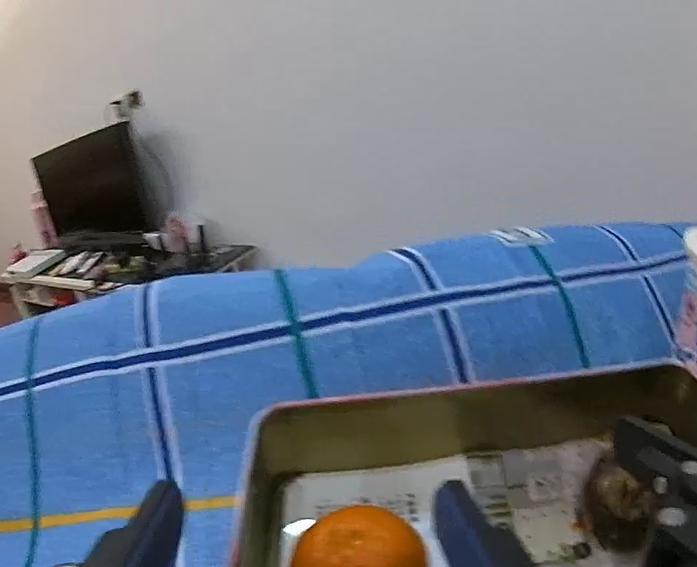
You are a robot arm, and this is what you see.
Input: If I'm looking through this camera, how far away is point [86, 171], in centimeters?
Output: The range from the camera to point [86, 171] is 154.4 cm.
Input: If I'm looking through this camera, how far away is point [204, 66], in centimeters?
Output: The distance from the camera to point [204, 66] is 130.4 cm.
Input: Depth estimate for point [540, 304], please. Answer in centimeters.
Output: The depth of point [540, 304] is 23.4 cm.
